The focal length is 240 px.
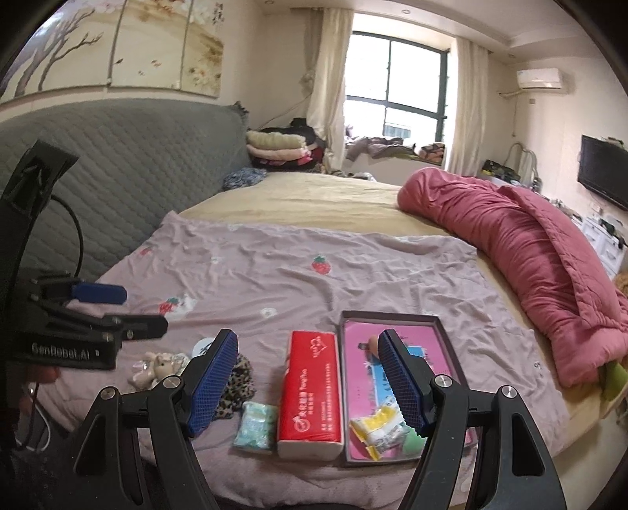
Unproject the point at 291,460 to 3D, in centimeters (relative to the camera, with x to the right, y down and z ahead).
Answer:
(-2.5, 25.7, 24.8)

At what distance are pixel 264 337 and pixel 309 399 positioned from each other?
211 millimetres

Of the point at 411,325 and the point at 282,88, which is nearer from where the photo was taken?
the point at 411,325

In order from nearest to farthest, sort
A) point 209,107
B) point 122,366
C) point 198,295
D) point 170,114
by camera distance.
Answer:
1. point 122,366
2. point 198,295
3. point 170,114
4. point 209,107

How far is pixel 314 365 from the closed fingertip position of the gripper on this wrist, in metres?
0.201

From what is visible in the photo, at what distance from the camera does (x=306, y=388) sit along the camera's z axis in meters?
0.273

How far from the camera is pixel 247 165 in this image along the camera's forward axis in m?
1.833

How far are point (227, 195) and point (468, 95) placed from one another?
314.5cm

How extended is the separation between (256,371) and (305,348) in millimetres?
119

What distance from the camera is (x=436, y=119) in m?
2.902

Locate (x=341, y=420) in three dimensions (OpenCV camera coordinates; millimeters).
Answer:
(37, 179, 242)

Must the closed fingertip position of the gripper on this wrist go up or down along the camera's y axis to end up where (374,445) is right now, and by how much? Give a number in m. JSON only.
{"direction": "down", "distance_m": 0.200}

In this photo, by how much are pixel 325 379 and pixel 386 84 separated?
3941mm

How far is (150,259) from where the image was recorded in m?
0.630

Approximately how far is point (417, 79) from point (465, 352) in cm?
399.2

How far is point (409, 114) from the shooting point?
2940mm

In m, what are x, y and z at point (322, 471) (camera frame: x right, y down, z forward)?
(0.016, 0.266, 0.233)

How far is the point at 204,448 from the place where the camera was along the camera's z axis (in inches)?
9.74

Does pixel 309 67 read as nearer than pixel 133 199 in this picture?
No

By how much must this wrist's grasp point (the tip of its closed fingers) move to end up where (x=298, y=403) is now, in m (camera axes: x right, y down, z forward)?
(-0.015, 0.123, 0.124)

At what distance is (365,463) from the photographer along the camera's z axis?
0.233 m

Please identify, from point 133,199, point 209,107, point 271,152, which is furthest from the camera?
point 271,152

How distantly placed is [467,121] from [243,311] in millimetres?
3339

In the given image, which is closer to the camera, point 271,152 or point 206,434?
point 206,434

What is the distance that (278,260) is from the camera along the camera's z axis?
68.4 centimetres

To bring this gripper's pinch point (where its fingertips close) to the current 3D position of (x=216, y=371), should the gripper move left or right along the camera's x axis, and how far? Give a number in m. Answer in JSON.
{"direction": "left", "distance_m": 0.040}

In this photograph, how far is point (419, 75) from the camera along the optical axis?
8.362 ft
